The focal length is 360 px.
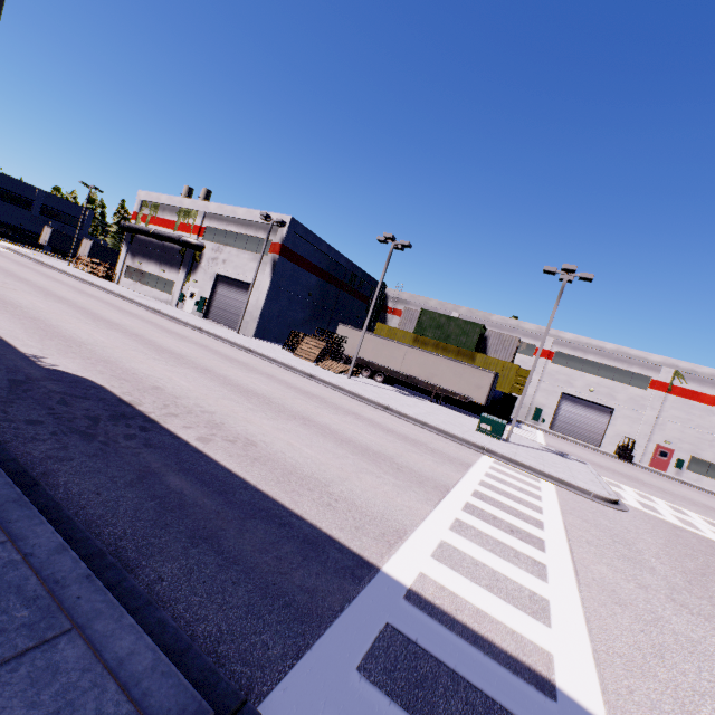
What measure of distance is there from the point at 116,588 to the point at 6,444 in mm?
3431

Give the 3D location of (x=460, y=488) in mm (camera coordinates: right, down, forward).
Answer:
(2906, 3692, 10055)

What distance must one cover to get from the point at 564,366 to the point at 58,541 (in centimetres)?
4468

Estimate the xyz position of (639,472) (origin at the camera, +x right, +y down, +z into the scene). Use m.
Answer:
(23.83, 9.67, 30.20)

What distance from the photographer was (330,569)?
484 centimetres

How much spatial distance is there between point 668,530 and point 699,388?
30.4 metres

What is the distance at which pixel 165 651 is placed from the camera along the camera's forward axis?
118 inches

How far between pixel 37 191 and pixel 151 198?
42170 millimetres

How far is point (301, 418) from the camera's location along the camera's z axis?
38.5 ft

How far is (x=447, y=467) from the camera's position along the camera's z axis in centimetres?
1176

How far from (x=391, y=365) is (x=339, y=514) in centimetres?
2637

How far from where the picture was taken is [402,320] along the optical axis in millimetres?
39906

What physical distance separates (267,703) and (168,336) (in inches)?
736

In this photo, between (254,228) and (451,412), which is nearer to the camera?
(451,412)

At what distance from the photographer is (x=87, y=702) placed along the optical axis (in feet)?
7.64

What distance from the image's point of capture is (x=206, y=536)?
4652 millimetres

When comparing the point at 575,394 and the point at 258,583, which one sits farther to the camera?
the point at 575,394

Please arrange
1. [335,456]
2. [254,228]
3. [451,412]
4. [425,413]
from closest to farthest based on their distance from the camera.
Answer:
[335,456] < [425,413] < [451,412] < [254,228]

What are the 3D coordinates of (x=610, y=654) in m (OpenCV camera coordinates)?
(3.56, 4.18, 5.04)

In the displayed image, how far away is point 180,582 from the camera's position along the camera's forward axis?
382 cm

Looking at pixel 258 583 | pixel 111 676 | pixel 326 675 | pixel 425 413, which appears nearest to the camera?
pixel 111 676

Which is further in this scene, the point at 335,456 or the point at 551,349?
the point at 551,349

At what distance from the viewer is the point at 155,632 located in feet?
10.3
